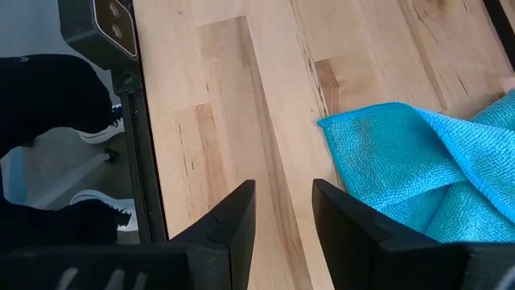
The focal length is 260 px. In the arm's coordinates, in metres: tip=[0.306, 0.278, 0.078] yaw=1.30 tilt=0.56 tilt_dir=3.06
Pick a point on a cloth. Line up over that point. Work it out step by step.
Cloth: pixel (424, 162)
Where the gripper would land: (290, 191)
Gap right in the image ≈ 0.091 m
Gap up in the image ≈ 0.019 m
Image right, in the arm's axes = (cos(yaw), sin(yaw)) = (cos(1.30), sin(1.30)) = (0.267, 0.964)
Image up, in the arm's axes = (-sin(yaw), cos(yaw)) = (-0.964, 0.267)
Move = gap right * image right + gap up * image up = 0.091 * (0.267, 0.964) + 0.019 * (-0.964, 0.267) = (0.006, 0.093) m
Goal = tip + move = (0.306, 0.278) + (0.006, 0.093) = (0.312, 0.371) m
Distance to move = sqrt(0.006^2 + 0.093^2) = 0.093 m
Lined up already (within 0.02 m)? 0.093 >= 0.02, so no
